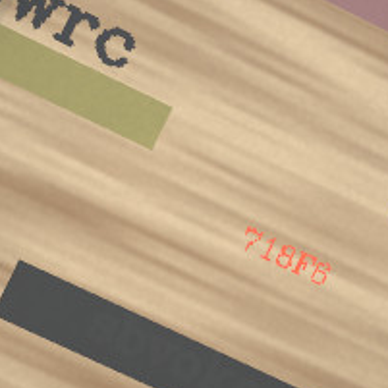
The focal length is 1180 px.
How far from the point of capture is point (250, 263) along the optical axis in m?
0.15

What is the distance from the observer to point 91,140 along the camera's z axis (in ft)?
0.49

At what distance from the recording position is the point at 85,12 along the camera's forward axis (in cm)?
14.7

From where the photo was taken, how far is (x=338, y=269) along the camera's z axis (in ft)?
0.51
